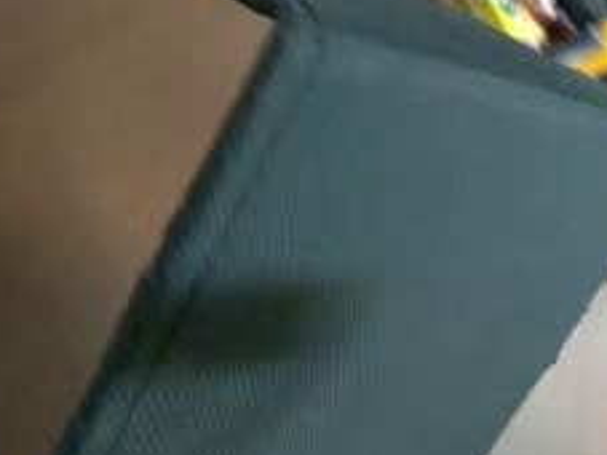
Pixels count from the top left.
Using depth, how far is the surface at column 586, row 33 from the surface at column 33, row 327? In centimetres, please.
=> 93.0 centimeters.
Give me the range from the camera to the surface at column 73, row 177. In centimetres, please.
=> 37.4 centimeters.
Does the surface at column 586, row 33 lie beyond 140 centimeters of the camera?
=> No.
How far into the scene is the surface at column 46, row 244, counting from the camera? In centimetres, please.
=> 34.9 centimeters.
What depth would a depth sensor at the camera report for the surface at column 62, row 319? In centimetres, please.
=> 34.1 centimeters.
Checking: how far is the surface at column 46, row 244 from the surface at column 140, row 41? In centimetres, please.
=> 13.9 centimeters.
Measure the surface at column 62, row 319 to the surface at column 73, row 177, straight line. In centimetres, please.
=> 6.4 centimeters.
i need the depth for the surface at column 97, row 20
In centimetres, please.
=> 42.3 centimeters.
